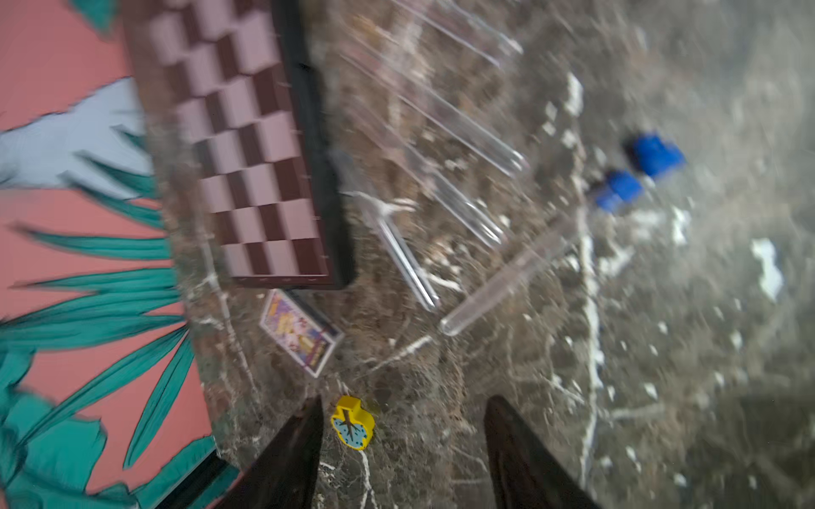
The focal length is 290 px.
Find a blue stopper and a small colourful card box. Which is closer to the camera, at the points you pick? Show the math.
Blue stopper: pixel (618, 191), depth ≈ 16.7 cm
Small colourful card box: pixel (302, 332), depth ≈ 29.9 cm
Comparison: 16.7 < 29.9
Closer to the camera: blue stopper
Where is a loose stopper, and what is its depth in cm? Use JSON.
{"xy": [657, 154], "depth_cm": 15.4}
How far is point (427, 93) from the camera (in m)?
0.20
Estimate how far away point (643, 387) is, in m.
0.20
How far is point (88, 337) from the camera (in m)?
0.36
